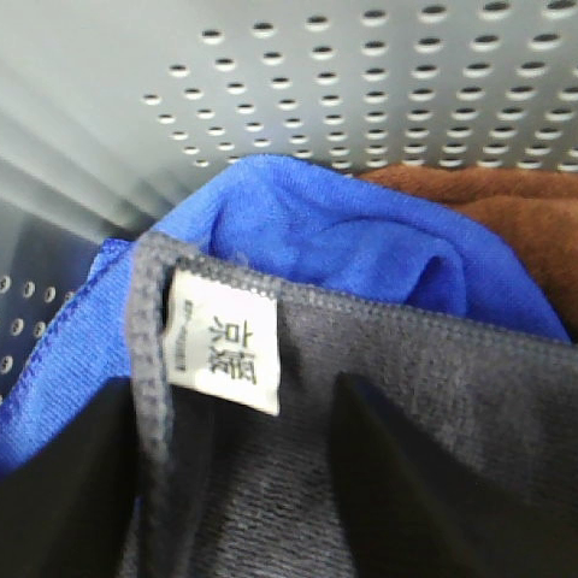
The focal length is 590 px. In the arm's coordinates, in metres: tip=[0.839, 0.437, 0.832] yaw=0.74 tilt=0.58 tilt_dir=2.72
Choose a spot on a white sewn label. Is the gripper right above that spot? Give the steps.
White sewn label: at (219, 340)
Going straight down, the gripper lands at: (248, 412)
Gap right in the picture: about -0.003 m
Gap up in the picture: about 0.016 m
Picture right, in the arm's axes = (cos(yaw), sin(yaw)) = (cos(0.74), sin(0.74)) = (0.738, 0.674)
Picture up, in the arm's axes = (-sin(yaw), cos(yaw)) = (-0.674, 0.738)
Move = gap right * picture right + gap up * picture up = -0.003 * (0.738, 0.674) + 0.016 * (-0.674, 0.738) = (-0.013, 0.010) m
New position = tip + move = (0.839, 0.437) + (-0.013, 0.010) = (0.826, 0.447) m
Distance to move = sqrt((-0.013)^2 + 0.010^2) = 0.016 m
Lined up (within 0.02 m)? 0.016 < 0.02, so yes
